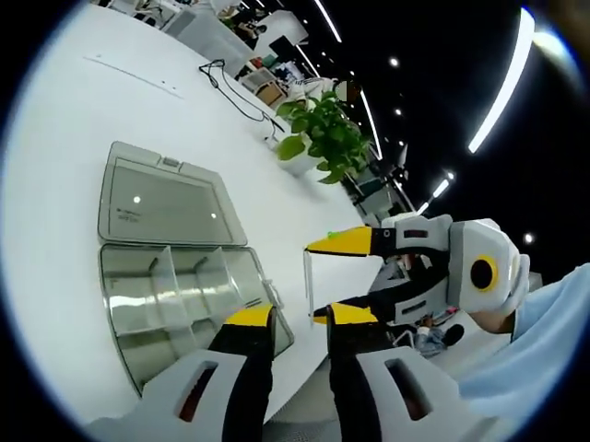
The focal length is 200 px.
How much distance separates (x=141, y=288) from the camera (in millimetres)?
117

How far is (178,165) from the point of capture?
0.193 metres

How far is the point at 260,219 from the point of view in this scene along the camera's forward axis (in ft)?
1.137

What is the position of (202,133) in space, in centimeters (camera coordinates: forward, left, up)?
(32.2, 19.2, 17.2)

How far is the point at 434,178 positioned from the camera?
4.155m

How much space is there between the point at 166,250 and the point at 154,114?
26.5 cm

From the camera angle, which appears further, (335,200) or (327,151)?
(335,200)

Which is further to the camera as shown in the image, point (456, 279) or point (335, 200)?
point (335, 200)

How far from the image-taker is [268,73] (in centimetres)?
211.0

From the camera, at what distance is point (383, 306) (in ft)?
0.437

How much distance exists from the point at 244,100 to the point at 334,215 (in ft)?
2.125

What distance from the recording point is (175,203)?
17.2cm

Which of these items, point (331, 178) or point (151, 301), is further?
point (331, 178)

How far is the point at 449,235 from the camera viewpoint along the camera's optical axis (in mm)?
134

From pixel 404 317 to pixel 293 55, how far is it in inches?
162.52

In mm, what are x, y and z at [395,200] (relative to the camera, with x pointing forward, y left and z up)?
(5325, -2851, 608)

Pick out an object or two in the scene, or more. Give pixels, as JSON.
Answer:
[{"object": "divider", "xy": [306, 271]}, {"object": "box", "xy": [139, 354]}]

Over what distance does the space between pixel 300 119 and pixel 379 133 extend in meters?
5.542
